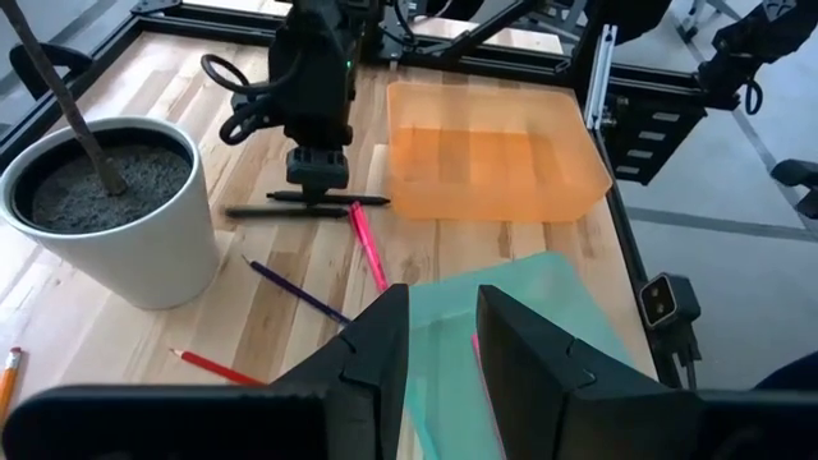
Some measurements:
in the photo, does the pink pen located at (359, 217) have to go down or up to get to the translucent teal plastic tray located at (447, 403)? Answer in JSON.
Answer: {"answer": "down"}
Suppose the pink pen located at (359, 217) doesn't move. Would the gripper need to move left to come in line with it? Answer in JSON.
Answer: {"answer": true}
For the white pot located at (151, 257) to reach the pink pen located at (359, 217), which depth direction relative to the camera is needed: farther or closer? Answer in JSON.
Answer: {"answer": "farther"}
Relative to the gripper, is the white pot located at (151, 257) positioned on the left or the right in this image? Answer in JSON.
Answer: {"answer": "left"}
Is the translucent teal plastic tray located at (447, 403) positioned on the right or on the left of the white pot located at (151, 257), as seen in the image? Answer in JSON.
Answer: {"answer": "right"}
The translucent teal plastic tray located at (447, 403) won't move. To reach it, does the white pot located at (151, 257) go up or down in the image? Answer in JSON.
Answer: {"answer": "down"}
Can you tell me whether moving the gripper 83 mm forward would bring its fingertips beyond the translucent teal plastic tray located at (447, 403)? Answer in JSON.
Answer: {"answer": false}
